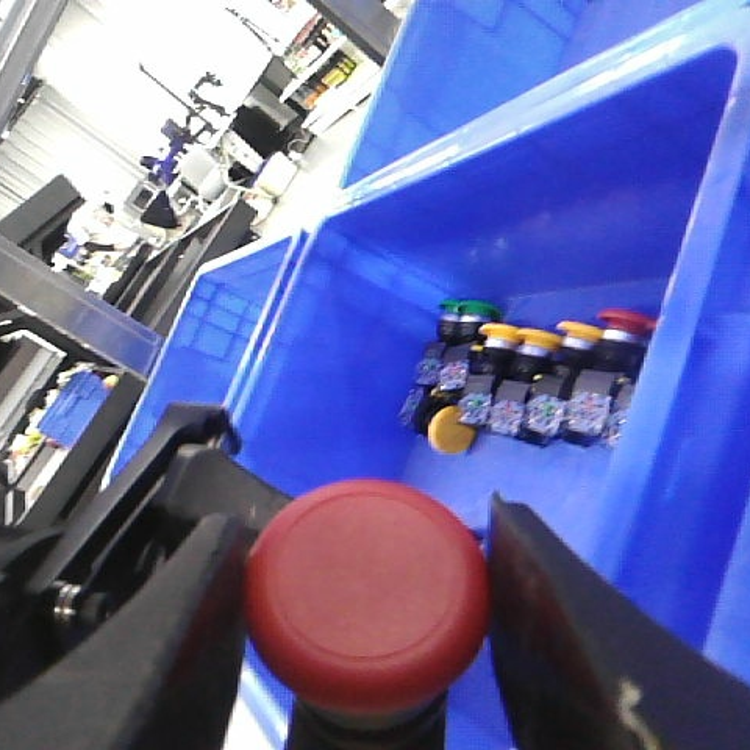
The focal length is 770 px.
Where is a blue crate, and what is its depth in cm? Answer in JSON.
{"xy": [208, 352], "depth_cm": 93.8}
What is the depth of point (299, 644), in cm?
9.6
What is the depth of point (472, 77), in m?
0.699
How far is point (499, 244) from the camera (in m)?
0.519
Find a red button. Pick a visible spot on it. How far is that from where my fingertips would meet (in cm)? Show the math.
Where the fingertips would meet: at (370, 568), depth ~ 11.7 cm
Red button: at (367, 577), depth ~ 10.2 cm
Forward = object depth - fingertip depth = 10.2 - 11.7 = -1.5 cm
Right of the fingertips ~ -0.1 cm
Down from the fingertips ~ -0.3 cm
Total distance = sqrt(forward**2 + right**2 + down**2) = sqrt((-1.5)**2 + (-0.1)**2 + (-0.3)**2) = 1.5 cm
